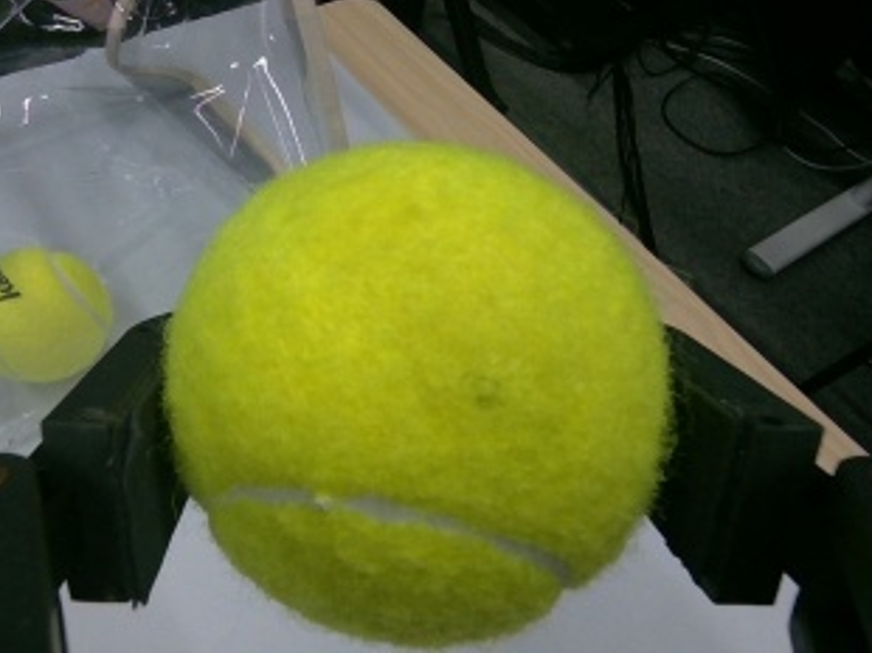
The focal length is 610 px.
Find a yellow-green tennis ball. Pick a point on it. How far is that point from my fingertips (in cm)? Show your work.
Where the fingertips would meet: pixel (396, 350), depth ≈ 11.2 cm
Yellow-green tennis ball: pixel (35, 316), depth ≈ 27.4 cm
Forward = object depth - fingertip depth = 27.4 - 11.2 = 16.2 cm
Right of the fingertips ≈ -14.9 cm
Down from the fingertips ≈ -0.5 cm
Total distance = sqrt(forward^2 + right^2 + down^2) = sqrt(16.2^2 + (-14.9)^2 + (-0.5)^2) = 22.0 cm
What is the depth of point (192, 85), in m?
0.444
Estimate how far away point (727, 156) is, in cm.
142.7
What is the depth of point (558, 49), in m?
1.565
